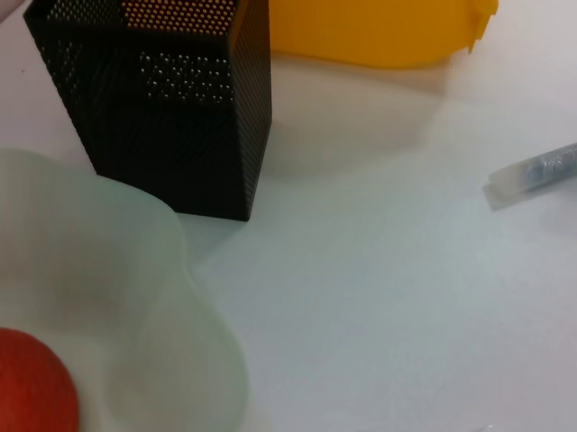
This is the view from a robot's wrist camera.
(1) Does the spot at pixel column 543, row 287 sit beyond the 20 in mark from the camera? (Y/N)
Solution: N
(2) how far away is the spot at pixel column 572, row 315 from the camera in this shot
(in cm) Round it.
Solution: 25 cm
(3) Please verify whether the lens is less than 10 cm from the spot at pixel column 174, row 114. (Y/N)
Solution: N
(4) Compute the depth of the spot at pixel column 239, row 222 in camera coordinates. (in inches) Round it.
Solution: 11 in
